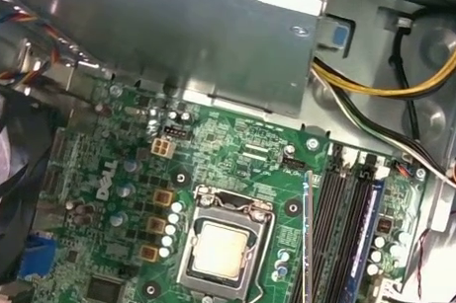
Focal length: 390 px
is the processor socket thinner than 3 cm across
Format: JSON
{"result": false}
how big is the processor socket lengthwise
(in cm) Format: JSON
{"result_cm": 7.0}
